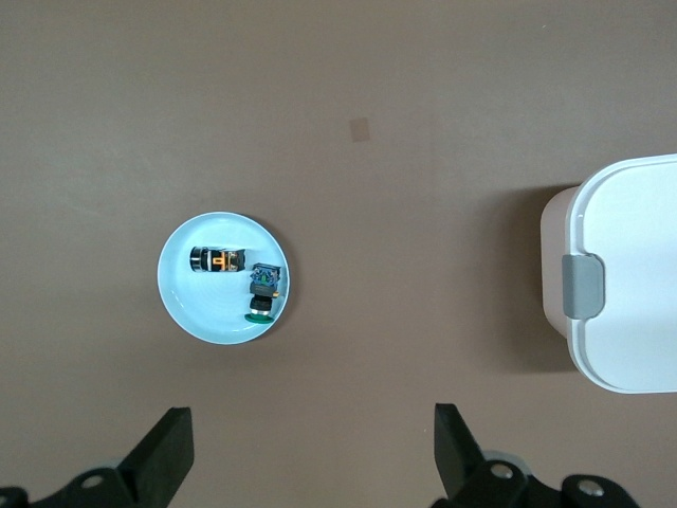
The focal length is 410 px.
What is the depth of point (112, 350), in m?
0.61
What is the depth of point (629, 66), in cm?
51.2
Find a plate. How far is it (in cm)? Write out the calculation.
Pixel: (207, 302)
Endpoints: (223, 212), (223, 343)
Apparent span = 343 - 212 = 131 px
Physical span ≈ 18.4 cm
Depth = focal length × physical span / apparent span = 410 × 18.4 / 131 = 57.6 cm
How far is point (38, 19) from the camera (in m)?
0.55
